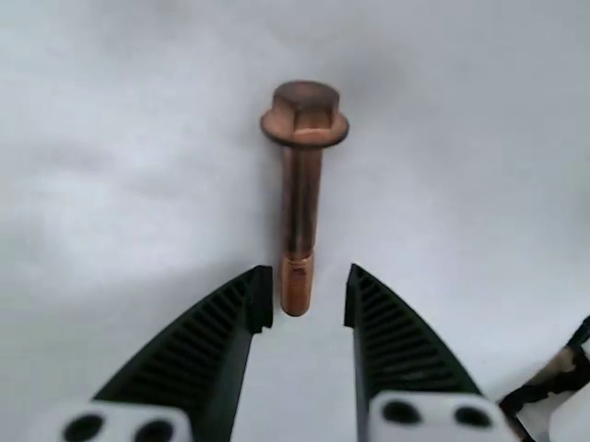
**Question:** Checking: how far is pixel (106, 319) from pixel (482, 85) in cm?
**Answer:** 13.5cm

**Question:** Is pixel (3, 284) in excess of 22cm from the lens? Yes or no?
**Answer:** no

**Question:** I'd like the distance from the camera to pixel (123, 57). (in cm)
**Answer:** 9.4cm

